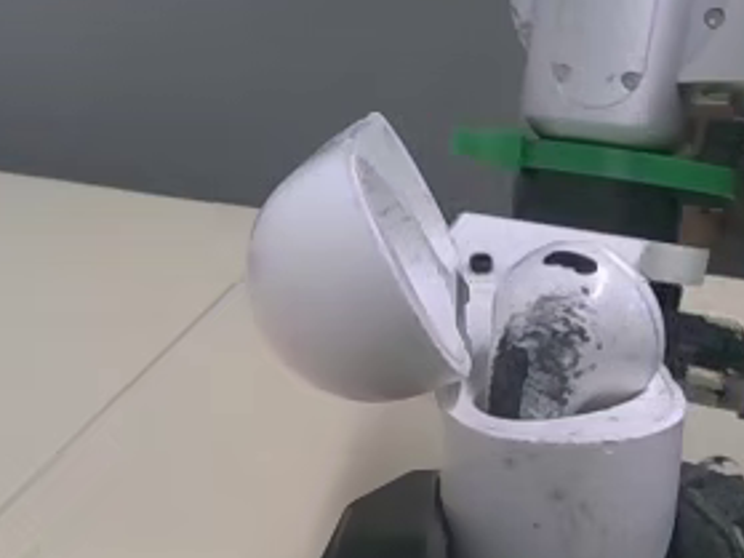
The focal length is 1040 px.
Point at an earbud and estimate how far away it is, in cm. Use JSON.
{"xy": [580, 324], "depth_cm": 8.2}
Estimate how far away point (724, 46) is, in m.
0.247
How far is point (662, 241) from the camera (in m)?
0.278
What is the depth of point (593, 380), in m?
0.081
